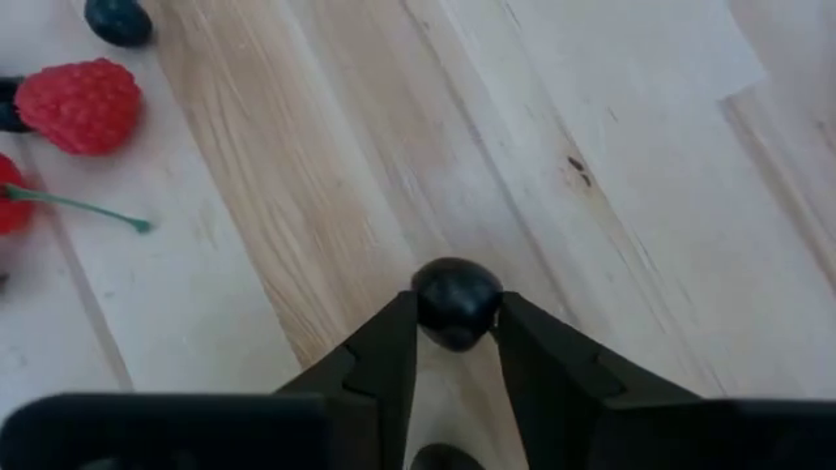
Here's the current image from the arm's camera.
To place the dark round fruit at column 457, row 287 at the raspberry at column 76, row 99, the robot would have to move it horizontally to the left in the image.
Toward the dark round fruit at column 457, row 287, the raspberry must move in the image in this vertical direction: down.
